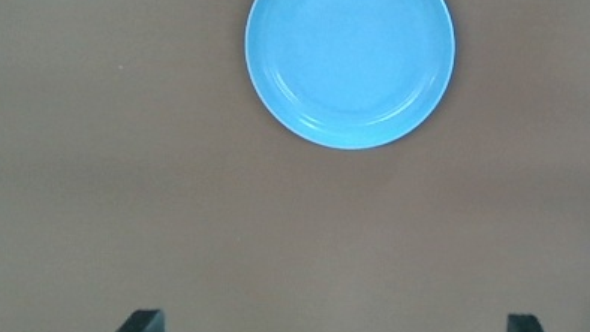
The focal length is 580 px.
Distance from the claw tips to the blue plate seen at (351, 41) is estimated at 16.7 in.
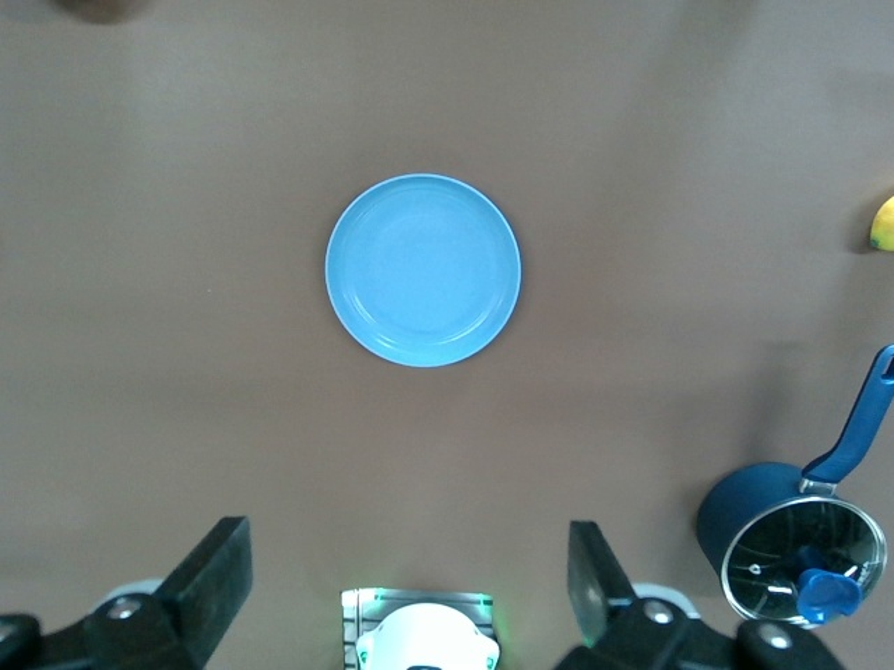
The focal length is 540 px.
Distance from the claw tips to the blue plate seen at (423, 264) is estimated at 16.8 in.
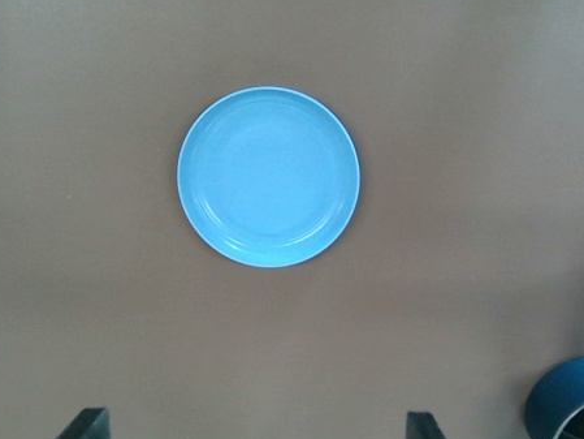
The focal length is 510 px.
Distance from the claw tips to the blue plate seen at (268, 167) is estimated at 16.7 in.
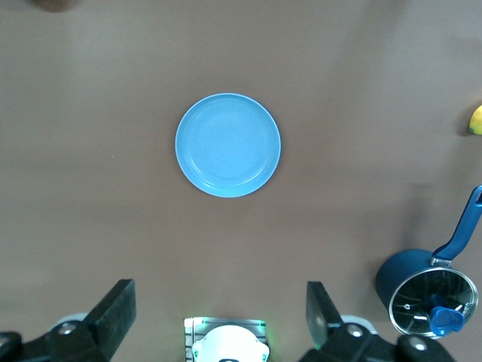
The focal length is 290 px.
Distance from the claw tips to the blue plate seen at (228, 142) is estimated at 16.7 in.
